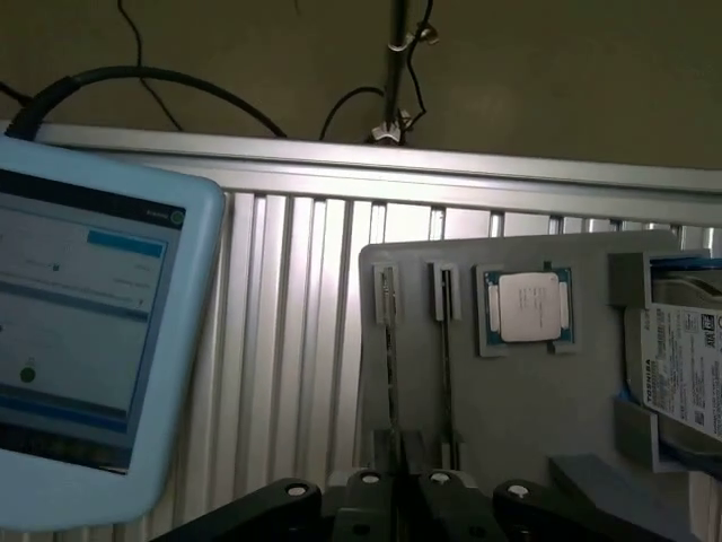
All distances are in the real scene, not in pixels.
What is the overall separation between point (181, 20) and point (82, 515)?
1.217 meters

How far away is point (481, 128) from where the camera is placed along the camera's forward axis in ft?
3.683

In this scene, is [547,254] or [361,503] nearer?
[361,503]

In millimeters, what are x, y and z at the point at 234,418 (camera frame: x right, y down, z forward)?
(-85, 96, 298)

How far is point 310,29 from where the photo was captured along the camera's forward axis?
1119 millimetres

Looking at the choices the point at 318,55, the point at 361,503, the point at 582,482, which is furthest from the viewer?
the point at 318,55

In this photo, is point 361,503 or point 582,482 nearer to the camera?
point 361,503

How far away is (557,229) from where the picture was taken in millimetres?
298

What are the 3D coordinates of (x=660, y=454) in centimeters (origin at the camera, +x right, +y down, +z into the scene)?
(17.3, 10.3, 25.3)

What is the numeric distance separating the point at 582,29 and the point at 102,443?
135.3cm

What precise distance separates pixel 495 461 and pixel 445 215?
165 mm

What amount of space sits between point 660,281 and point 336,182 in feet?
0.662

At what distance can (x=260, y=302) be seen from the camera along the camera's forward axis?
29.8 centimetres

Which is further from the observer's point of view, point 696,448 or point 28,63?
point 28,63

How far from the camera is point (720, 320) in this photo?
0.204 metres

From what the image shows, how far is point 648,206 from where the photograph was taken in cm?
29.5

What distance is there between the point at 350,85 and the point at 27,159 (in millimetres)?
953

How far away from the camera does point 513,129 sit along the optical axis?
1122 mm

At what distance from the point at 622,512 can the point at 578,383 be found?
87mm

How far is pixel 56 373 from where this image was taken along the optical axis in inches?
10.56

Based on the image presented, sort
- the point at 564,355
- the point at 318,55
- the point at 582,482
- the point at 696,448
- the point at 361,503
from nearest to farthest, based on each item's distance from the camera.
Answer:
the point at 361,503 < the point at 696,448 < the point at 582,482 < the point at 564,355 < the point at 318,55

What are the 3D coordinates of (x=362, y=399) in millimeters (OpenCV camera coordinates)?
(2, 83, 299)

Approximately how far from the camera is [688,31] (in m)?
1.130
